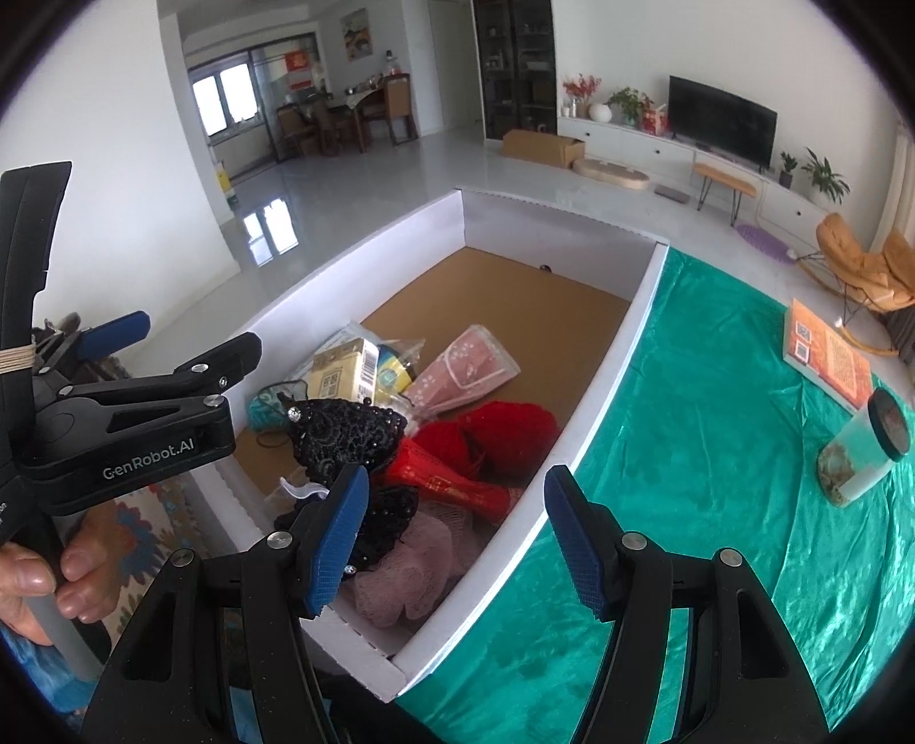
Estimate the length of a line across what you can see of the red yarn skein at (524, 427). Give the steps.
Actual size ≈ 5.5 cm
Endpoints: (485, 454), (548, 411)
Apparent size = √((548 - 485)² + (454 - 411)²) = 76 px
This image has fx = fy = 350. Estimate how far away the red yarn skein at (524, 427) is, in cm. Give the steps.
Distance from the camera = focal length × actual size / apparent size = 350 × 5.5 / 76 = 25.3 cm
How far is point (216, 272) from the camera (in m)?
1.523
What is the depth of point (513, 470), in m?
0.238
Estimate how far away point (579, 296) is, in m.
0.403
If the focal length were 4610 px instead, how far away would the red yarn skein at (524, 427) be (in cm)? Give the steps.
Distance from the camera = focal length × actual size / apparent size = 4610 × 5.5 / 76 = 333.6 cm
